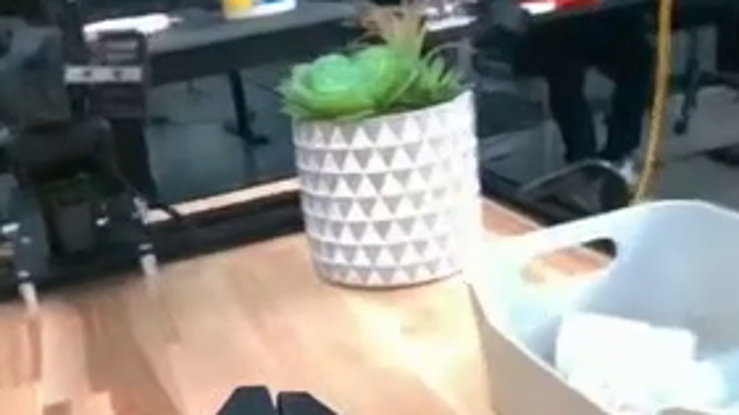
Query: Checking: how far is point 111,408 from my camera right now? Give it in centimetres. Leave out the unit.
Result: 50.6
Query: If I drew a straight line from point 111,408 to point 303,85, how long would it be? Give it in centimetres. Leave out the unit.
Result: 27.3
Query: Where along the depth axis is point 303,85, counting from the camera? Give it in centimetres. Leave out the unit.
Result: 63.6
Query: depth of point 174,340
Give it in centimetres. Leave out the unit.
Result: 59.9
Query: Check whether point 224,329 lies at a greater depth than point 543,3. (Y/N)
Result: N
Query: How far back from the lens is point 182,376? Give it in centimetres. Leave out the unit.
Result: 54.2
